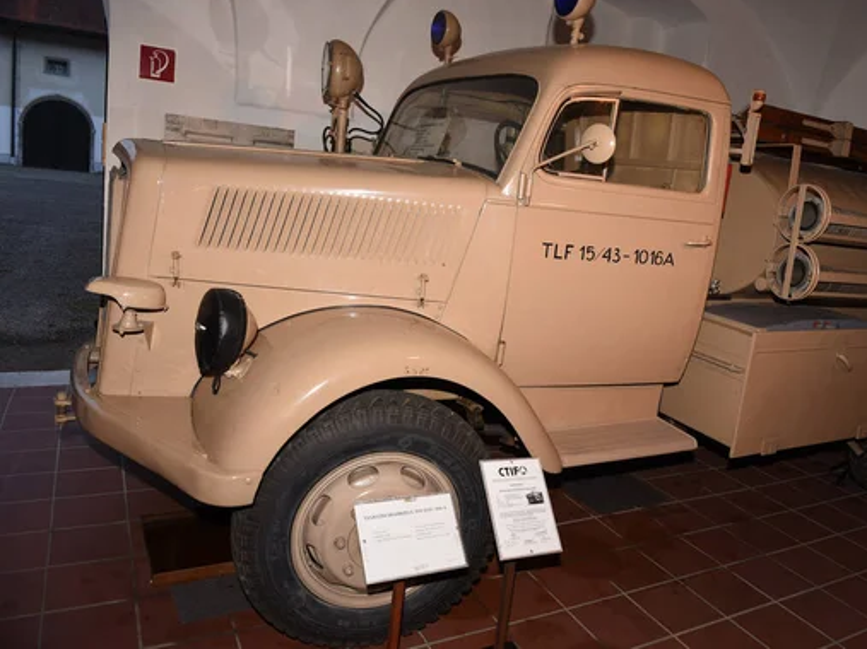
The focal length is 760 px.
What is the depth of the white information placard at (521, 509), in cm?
233.8
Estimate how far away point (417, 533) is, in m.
2.152
